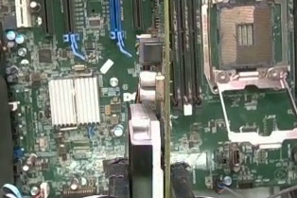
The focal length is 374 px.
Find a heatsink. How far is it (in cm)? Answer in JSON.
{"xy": [75, 101], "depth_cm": 34.1}
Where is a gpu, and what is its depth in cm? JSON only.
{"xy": [145, 154], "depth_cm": 13.3}
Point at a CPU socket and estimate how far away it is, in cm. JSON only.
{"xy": [250, 30], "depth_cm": 33.4}
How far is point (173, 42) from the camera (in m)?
0.336
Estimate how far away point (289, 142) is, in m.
0.345
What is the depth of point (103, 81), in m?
0.343
